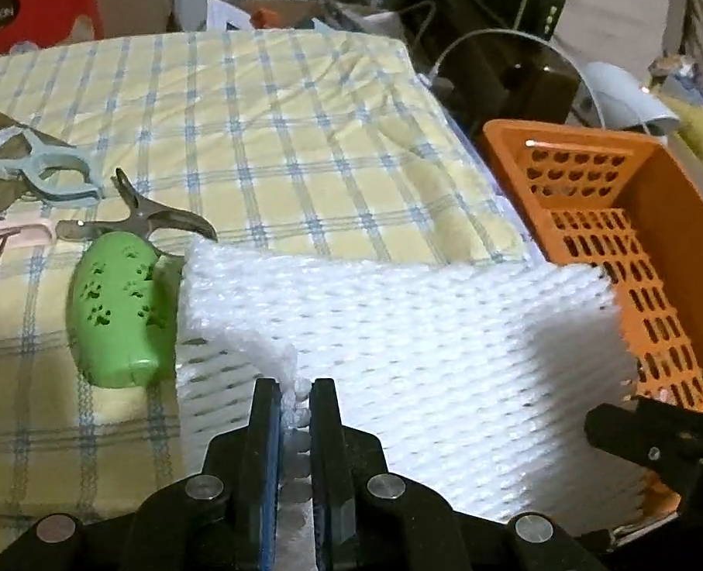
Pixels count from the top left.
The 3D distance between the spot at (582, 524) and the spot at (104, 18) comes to 828 millimeters.
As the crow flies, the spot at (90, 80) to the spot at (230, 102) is 121 millimeters.
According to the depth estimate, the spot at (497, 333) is 171 millimeters from the camera.
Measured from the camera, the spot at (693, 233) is 386 millimeters away.
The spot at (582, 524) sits 163 millimeters from the camera.
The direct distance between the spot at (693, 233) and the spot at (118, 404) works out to 496 millimeters.
